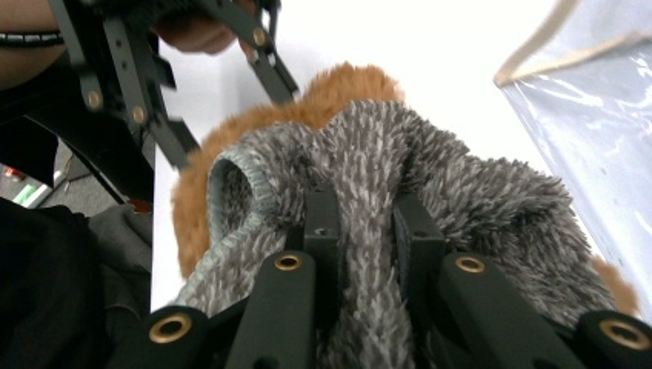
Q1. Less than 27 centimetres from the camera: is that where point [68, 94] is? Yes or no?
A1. no

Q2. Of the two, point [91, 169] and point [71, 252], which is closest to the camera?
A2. point [71, 252]

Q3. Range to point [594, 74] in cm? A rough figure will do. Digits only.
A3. 26

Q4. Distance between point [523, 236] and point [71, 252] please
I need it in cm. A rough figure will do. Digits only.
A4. 36

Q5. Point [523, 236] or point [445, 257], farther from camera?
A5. point [523, 236]

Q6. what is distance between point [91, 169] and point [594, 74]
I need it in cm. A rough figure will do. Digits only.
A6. 65

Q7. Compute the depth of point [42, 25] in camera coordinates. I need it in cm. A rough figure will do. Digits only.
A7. 25

